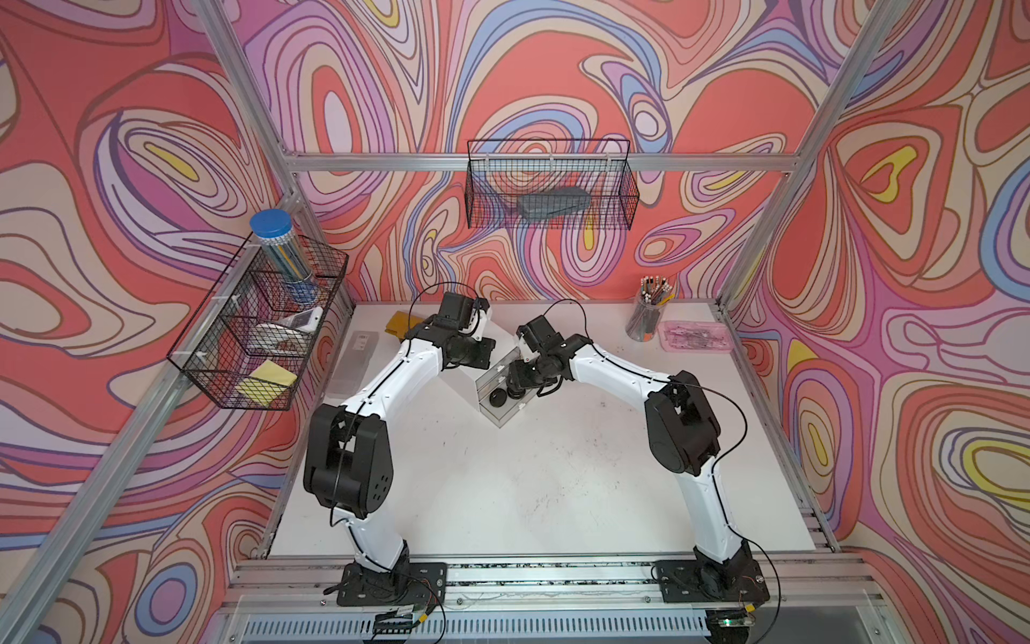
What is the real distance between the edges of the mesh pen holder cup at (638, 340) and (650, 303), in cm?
12.4
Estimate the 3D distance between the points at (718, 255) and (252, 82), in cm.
120.0
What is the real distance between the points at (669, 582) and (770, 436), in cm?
45.6
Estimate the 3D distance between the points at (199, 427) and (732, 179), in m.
1.257
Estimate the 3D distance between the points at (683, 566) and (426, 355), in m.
0.640
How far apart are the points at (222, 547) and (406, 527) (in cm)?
33.3
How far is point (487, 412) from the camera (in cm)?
93.9
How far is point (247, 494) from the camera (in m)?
0.805
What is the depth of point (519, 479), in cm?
88.0
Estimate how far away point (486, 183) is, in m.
0.981
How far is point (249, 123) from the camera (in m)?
0.814
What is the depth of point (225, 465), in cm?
74.8
